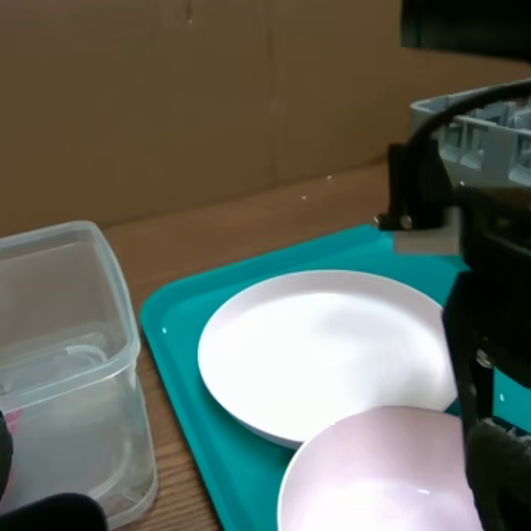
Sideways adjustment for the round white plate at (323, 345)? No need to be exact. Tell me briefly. Just about 62 mm to the right.
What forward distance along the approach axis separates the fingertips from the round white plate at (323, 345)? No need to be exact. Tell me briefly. The round white plate at (323, 345): 228 mm.
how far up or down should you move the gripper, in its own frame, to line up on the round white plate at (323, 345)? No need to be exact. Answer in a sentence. Move 140 mm down.
